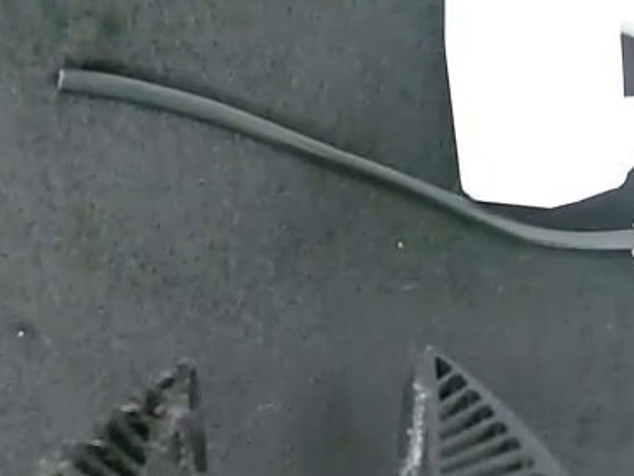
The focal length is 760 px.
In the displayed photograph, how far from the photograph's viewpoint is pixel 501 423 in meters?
0.11

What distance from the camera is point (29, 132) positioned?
15.1cm

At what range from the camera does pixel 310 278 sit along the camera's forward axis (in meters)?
0.17

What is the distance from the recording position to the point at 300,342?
6.77 inches

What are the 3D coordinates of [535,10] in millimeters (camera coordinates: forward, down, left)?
(147, -42, -40)

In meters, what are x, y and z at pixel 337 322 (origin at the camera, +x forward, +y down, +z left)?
(0.173, 0.019, -0.005)

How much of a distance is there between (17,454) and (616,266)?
14.5 centimetres

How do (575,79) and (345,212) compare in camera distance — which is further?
(345,212)

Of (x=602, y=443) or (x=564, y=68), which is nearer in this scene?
(x=564, y=68)

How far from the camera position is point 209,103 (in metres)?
0.16

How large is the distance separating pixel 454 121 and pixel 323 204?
3.4 cm

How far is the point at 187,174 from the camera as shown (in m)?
0.16

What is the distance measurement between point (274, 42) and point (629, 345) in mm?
113

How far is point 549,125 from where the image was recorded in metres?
0.15

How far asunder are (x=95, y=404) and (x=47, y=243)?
0.04 metres

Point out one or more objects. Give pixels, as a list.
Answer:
- black cable (333, 155)

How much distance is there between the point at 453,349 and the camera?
181 millimetres

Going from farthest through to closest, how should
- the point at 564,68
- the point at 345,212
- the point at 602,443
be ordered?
the point at 602,443, the point at 345,212, the point at 564,68
